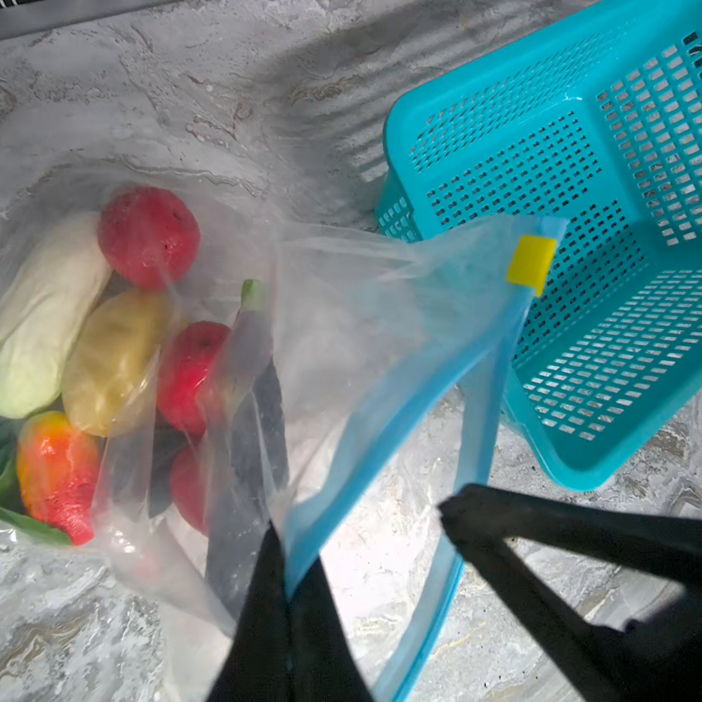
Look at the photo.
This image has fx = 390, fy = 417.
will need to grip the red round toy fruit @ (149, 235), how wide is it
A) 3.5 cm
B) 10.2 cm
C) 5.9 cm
C)
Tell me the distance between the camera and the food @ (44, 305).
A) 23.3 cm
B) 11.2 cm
A)
